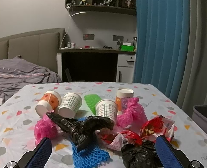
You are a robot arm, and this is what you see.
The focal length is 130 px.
Prompt: camera to the longer black bag at (84,129) distance pls
(A) 448 mm (B) 697 mm (C) 185 mm (D) 288 mm
Response: (D) 288 mm

Prompt: Is the spot at pixel (144,20) or is the desk at (94,62) the farther one from the camera?
(A) the spot at pixel (144,20) (B) the desk at (94,62)
Response: (B) the desk at (94,62)

Prompt: Please report the distance between the lens and the crumpled black bag at (140,161).
(A) 190 mm (B) 402 mm (C) 851 mm (D) 1799 mm
Response: (A) 190 mm

Prompt: What distance separates the spot at pixel (147,1) from the camera?
(A) 1115 mm (B) 2158 mm
Response: (A) 1115 mm

Prompt: From where this photo was taken, how far away is the spot at pixel (132,103)?
(A) 82 mm (B) 172 mm (C) 362 mm (D) 763 mm
Response: (C) 362 mm

Prompt: Find the distance between the spot at pixel (100,121) and the camera.
(A) 211 mm (B) 415 mm (C) 296 mm
Response: (C) 296 mm

